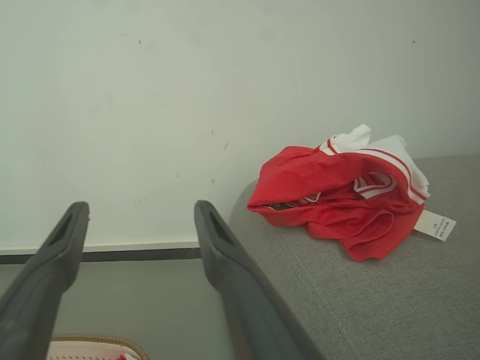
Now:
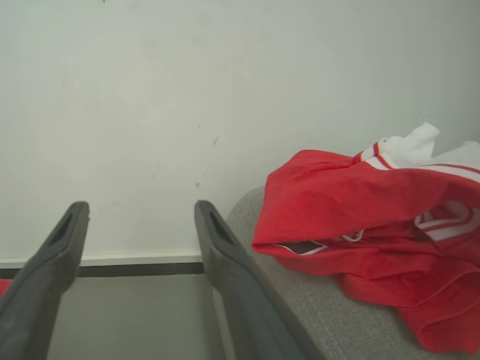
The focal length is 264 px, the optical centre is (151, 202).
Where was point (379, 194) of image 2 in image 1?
[326, 169]
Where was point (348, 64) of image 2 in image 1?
[328, 82]
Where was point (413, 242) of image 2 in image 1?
[352, 201]
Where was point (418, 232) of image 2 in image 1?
[357, 194]
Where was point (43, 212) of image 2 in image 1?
hidden
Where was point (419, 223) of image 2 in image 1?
[356, 188]
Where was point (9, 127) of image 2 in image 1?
[64, 137]
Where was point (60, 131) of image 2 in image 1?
[103, 139]
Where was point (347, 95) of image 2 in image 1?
[330, 105]
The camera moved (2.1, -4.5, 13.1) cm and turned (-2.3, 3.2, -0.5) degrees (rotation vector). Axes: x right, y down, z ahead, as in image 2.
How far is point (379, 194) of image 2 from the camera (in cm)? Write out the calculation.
Same point in image 1: (326, 169)
Lens distortion: too large to triangulate
Depth by eye ≈ 19.8 cm
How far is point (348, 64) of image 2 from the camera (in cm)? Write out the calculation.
Same point in image 1: (328, 82)
Lens distortion: too large to triangulate
Depth by eye ≈ 41.4 cm
